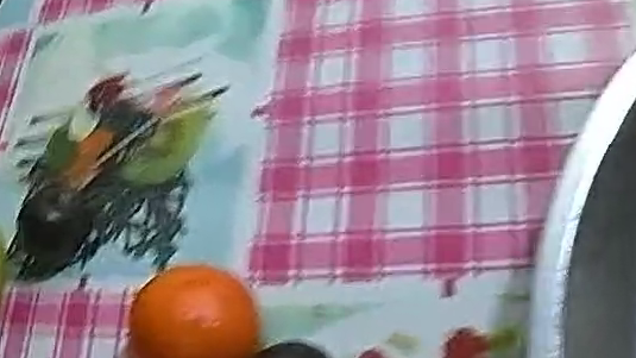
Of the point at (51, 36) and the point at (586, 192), the point at (586, 192) is higher.
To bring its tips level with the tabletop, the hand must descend 6.5 cm.
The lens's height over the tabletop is 19.1 cm.
